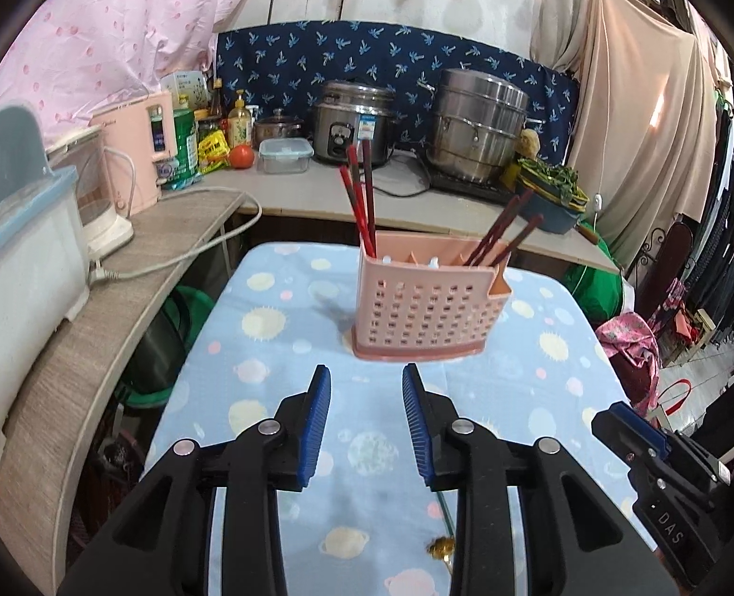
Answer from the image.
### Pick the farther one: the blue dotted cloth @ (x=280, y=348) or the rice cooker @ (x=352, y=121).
Of the blue dotted cloth @ (x=280, y=348) and the rice cooker @ (x=352, y=121), the more remote from the camera is the rice cooker.

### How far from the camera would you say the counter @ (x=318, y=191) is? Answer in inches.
The counter @ (x=318, y=191) appears at a camera distance of 25.7 inches.

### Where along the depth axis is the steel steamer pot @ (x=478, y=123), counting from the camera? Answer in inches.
Relative to the camera, the steel steamer pot @ (x=478, y=123) sits at a depth of 24.5 inches.

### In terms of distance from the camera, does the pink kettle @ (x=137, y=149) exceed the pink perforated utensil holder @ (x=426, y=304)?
Yes.

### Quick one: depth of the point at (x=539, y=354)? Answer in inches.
The z-distance from the camera to the point at (x=539, y=354) is 15.4 inches.

